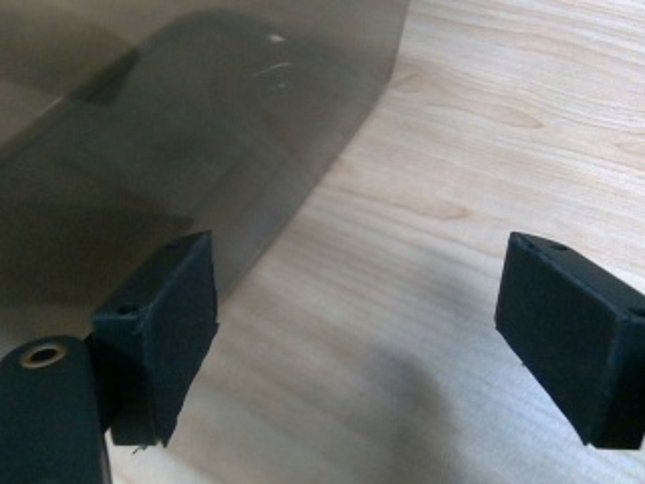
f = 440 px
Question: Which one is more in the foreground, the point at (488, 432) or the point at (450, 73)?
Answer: the point at (488, 432)

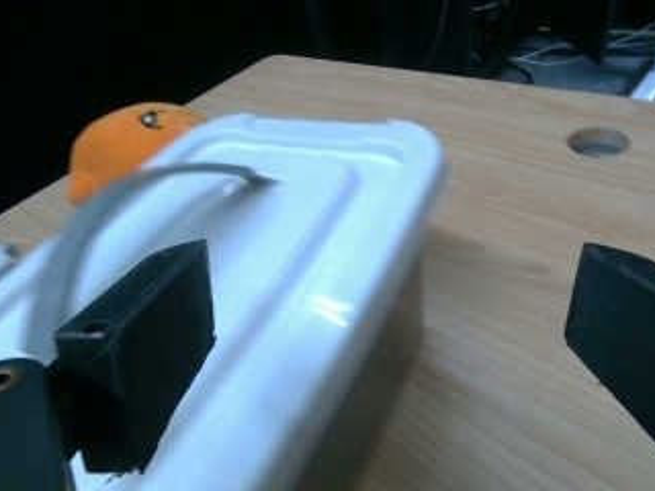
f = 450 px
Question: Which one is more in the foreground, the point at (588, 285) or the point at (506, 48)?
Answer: the point at (588, 285)

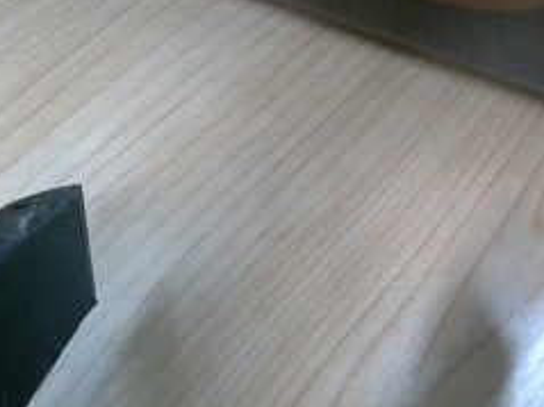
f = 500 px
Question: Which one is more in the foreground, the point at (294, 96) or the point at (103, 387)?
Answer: the point at (103, 387)

